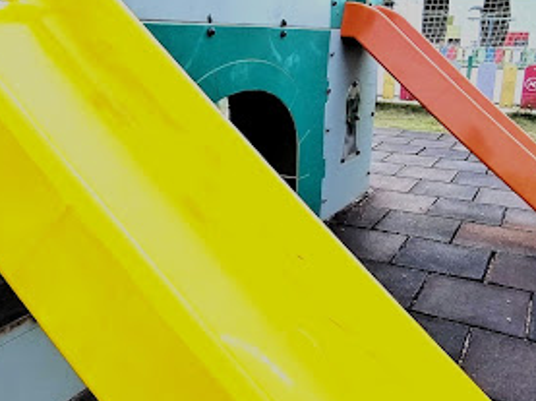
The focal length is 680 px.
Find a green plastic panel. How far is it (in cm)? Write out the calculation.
Location: (262, 72)
Edges: (148, 22), (322, 128)
Size in the image = sqrt((322 - 148)**2 + (128 - 22)**2) = 204 px
Actual size ~ 69.0 cm
Distance from the camera = focal length * actual size / size in the image = 680 * 69.0 / 204 = 230.0 cm
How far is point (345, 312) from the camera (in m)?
1.232
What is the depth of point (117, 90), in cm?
131.1
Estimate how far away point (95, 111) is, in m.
1.264
